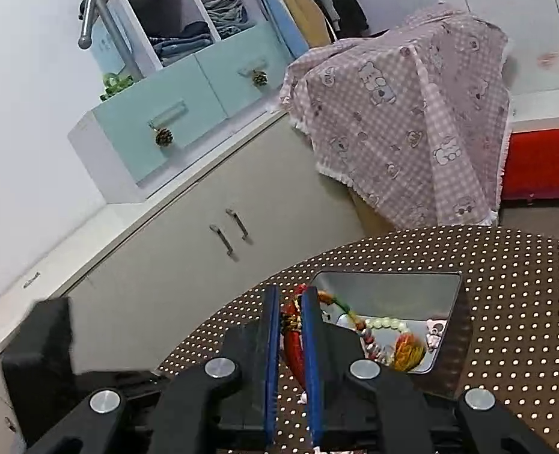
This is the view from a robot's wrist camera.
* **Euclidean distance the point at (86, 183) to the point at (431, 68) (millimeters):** 1174
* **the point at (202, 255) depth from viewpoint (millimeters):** 964
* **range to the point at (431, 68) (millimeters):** 858
